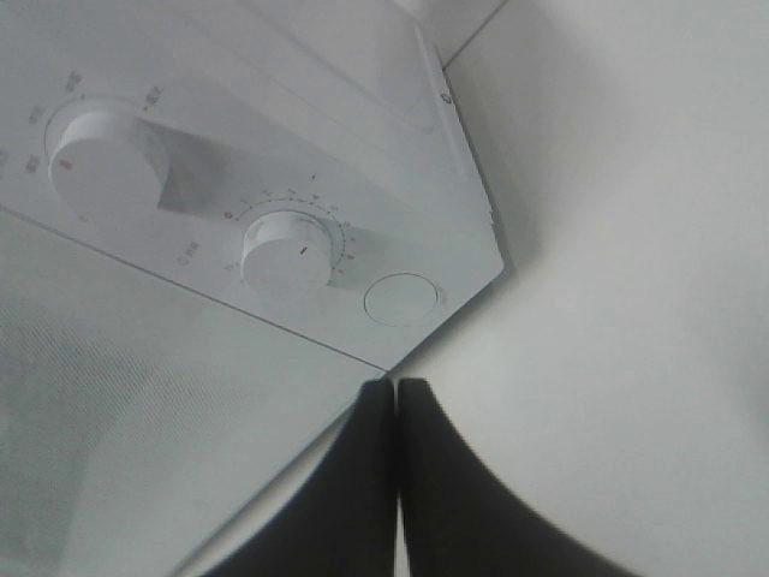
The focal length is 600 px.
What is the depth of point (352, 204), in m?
0.248
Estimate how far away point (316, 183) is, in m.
0.240
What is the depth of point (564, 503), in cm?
22.5
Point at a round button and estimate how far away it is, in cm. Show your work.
Position in the image: (403, 299)
Endpoints: (364, 299), (440, 299)
Size in the image = 440 − 364 = 76 px
Actual size ≈ 3.7 cm
Depth = focal length × actual size / size in the image = 600 × 3.7 / 76 = 29.2 cm
